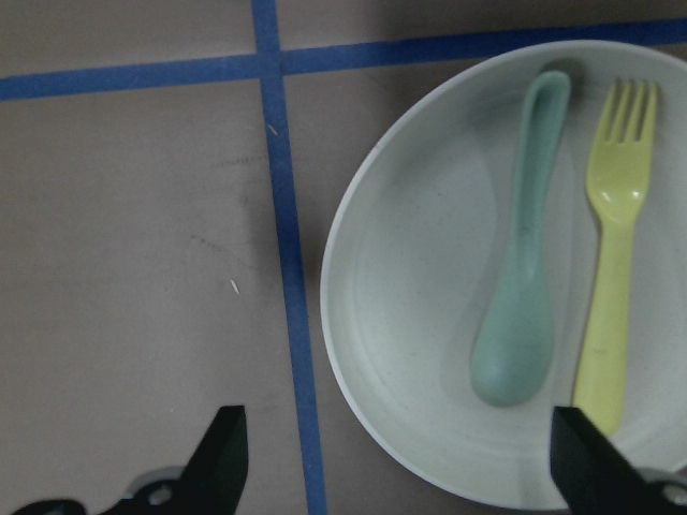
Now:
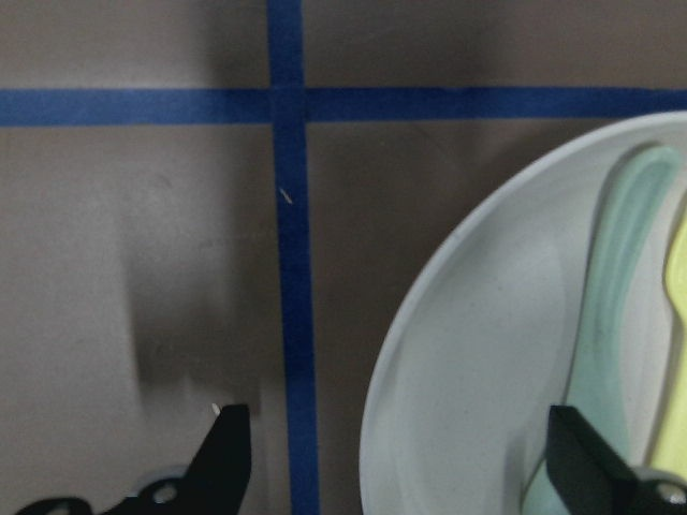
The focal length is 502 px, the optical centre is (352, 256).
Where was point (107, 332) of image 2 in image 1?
[160, 228]
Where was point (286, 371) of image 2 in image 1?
[281, 258]
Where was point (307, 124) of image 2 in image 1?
[284, 77]
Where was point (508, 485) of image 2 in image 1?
[459, 354]
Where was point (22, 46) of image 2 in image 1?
[98, 38]
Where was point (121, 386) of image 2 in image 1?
[171, 266]
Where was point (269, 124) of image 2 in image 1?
[258, 79]
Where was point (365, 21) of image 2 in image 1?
out of view
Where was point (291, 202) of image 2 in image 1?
[276, 134]
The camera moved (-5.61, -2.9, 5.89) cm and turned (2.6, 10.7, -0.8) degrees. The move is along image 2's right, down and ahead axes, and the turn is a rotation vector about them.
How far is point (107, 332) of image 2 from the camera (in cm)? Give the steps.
Same point in image 1: (160, 228)
Lens distortion: small
Without the rotation = (160, 228) rotated by (-2.6, -10.7, 0.8) degrees = (44, 246)
Shift in y = 246 - 332 = -86 px
Pixels from centre = 246 - 256 = -10 px
Depth = (focal length × move down - pixels from centre × move ahead) / shift = (502 × (-2.9) - (-10) × 5.89) / (-86) = (-1455.8 - (-58.9)) / (-86) = -1396.9 / (-86) = 16.2 cm
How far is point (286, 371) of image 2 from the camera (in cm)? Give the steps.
Same point in image 1: (281, 258)
Lens distortion: small
Without the rotation = (281, 258) rotated by (-2.6, -10.7, 0.8) degrees = (181, 280)
Shift in x = 181 - 286 = -105 px
Pixels from centre = 181 - 352 = -171 px
Depth = (focal length × move right - pixels from centre × move ahead) / shift = (502 × (-5.61) - (-171) × 5.89) / (-105) = (-2816.22 - (-1007.19)) / (-105) = -1809.03 / (-105) = 17.2 cm
